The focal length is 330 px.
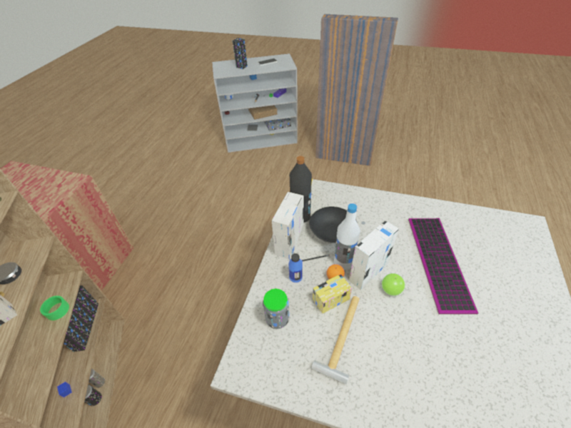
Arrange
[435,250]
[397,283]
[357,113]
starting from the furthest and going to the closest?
[357,113]
[435,250]
[397,283]

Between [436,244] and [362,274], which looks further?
[436,244]

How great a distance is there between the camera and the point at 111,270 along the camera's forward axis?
7.166 feet

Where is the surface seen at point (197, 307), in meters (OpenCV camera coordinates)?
(-0.534, 0.569, 2.028)

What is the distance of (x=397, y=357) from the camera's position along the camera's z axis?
1035 millimetres

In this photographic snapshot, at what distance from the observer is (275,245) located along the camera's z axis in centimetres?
127.0

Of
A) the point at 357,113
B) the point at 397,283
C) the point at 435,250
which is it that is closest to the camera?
the point at 397,283

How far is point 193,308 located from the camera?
6.646ft

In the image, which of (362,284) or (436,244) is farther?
(436,244)

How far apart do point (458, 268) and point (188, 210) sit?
1977 mm

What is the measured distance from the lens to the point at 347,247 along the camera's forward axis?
45.79 inches

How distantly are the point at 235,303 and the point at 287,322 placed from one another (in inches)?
39.08

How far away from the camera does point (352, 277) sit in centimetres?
119.5

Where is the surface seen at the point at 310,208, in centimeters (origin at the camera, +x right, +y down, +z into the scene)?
(10.3, -2.2, 140.2)

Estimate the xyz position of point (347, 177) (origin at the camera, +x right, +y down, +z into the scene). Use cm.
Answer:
(51.8, -30.2, 280.8)

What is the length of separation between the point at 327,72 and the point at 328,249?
5.280ft

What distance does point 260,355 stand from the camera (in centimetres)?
105.4

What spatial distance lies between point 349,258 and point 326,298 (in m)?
0.189

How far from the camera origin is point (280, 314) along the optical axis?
1.037 metres

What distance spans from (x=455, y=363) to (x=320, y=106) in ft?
6.870

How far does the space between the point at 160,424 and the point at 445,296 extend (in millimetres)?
1433

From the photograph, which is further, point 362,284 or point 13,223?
point 13,223

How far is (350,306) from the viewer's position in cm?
113.4
